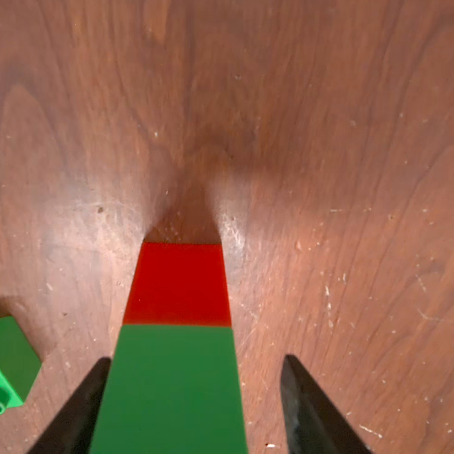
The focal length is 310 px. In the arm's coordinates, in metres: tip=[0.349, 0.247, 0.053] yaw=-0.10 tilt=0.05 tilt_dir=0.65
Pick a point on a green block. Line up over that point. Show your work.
Green block: pixel (174, 396)
Spot straight below the gripper: (198, 284)
Gap right in the picture ≈ -0.007 m
Gap up in the picture ≈ 0.019 m (measured parallel to the ground, though from here the point appears below the landing spot)
Picture right, in the arm's axes = (cos(yaw), sin(yaw)) = (cos(-0.10), sin(-0.10)) = (0.995, -0.100)
Picture up, in the arm's axes = (-sin(yaw), cos(yaw)) = (0.100, 0.995)
Move = gap right * picture right + gap up * picture up = -0.007 * (0.995, -0.100) + 0.019 * (0.100, 0.995) = (-0.005, 0.020) m
New position = tip + move = (0.349, 0.247) + (-0.005, 0.020) = (0.344, 0.267) m
Distance to move = sqrt((-0.005)^2 + 0.020^2) = 0.021 m
Lined up before moving (within 0.02 m)? 0.021 >= 0.02, so no
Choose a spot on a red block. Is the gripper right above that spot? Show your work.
Red block: pixel (178, 282)
Spot straight below the gripper: (198, 284)
Gap right in the picture ≈ -0.007 m
Gap up in the picture ≈ 0.021 m
Picture right, in the arm's axes = (cos(yaw), sin(yaw)) = (cos(-0.10), sin(-0.10)) = (0.995, -0.100)
Picture up, in the arm's axes = (-sin(yaw), cos(yaw)) = (0.100, 0.995)
Move = gap right * picture right + gap up * picture up = -0.007 * (0.995, -0.100) + 0.021 * (0.100, 0.995) = (-0.005, 0.022) m
New position = tip + move = (0.349, 0.247) + (-0.005, 0.022) = (0.344, 0.269) m
Distance to move = sqrt((-0.005)^2 + 0.022^2) = 0.023 m
Lined up (within 0.02 m)? 0.023 >= 0.02, so no
